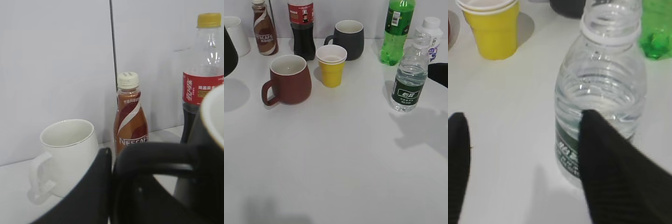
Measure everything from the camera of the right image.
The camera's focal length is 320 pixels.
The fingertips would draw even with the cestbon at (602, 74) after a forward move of 2.7 inches.
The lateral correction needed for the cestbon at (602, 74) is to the right.
